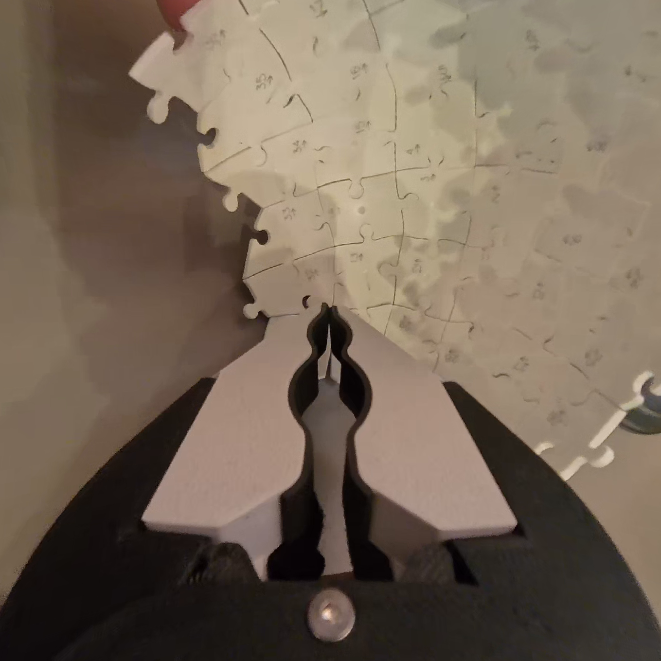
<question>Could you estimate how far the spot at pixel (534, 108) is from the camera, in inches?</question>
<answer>3.8</answer>
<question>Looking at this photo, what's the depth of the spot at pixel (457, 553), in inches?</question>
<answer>2.3</answer>
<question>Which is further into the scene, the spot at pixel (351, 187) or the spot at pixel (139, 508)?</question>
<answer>spot at pixel (351, 187)</answer>
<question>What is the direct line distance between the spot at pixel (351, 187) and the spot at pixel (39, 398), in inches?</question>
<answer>4.8</answer>
